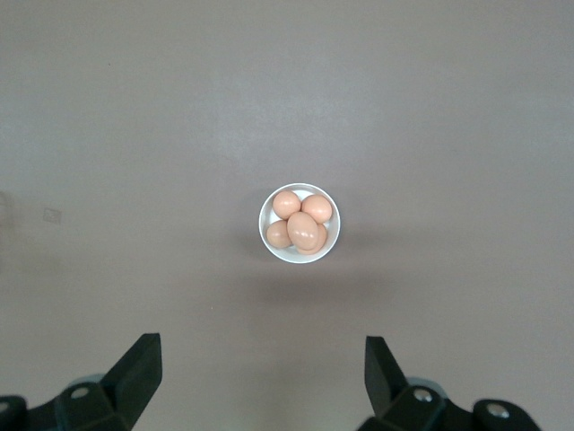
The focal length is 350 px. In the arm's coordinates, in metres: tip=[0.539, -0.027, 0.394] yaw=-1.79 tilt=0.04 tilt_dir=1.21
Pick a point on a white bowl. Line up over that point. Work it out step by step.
White bowl: at (300, 257)
Going straight down, the gripper lands at: (288, 232)
Error right in the picture ≈ 0.016 m
Error up in the picture ≈ -0.041 m
Picture right, in the arm's axes = (cos(yaw), sin(yaw)) = (cos(-1.79), sin(-1.79)) = (-0.217, -0.976)
Picture up, in the arm's axes = (-sin(yaw), cos(yaw)) = (0.976, -0.217)
Move = error right × picture right + error up × picture up = 0.016 × (-0.217, -0.976) + (-0.041) × (0.976, -0.217) = (-0.043, -0.007) m
Goal = tip + move = (0.539, -0.027) + (-0.043, -0.007) = (0.496, -0.034) m
Length of the move = √((-0.043)² + (-0.007)²) = 0.044 m
Already lined up (within 0.02 m)? 0.044 ≥ 0.02, so no
